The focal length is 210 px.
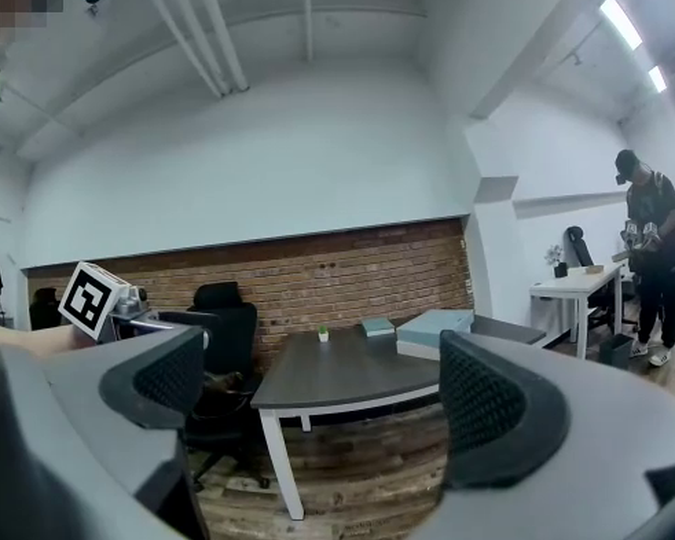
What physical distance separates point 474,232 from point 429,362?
1.080 meters

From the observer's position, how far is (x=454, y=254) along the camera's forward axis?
151.7 cm

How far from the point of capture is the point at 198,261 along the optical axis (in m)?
1.358

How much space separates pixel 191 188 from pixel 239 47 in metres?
1.302

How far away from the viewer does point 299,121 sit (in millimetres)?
1283

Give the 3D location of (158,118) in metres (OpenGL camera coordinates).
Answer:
(-1.625, 1.325, -1.184)

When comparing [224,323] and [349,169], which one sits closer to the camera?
[224,323]

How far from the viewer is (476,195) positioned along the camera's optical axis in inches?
50.53

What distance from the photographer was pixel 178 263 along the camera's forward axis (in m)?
1.342

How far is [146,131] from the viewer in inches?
46.28

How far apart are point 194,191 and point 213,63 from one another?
1013 millimetres

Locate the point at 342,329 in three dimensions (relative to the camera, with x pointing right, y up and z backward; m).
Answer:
(0.040, -0.401, -1.414)

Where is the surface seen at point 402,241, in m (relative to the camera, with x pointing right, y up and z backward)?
(0.471, 0.201, -1.484)

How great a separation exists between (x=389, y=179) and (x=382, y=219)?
29.5cm

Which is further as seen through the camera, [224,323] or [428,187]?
[428,187]

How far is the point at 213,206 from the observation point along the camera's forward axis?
4.063 ft

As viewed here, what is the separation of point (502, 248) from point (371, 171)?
112.0 cm

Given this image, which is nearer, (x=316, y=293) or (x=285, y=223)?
(x=285, y=223)

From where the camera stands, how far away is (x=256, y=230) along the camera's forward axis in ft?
4.150

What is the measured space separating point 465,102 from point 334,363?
1.919 metres

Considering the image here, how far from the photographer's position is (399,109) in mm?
1349
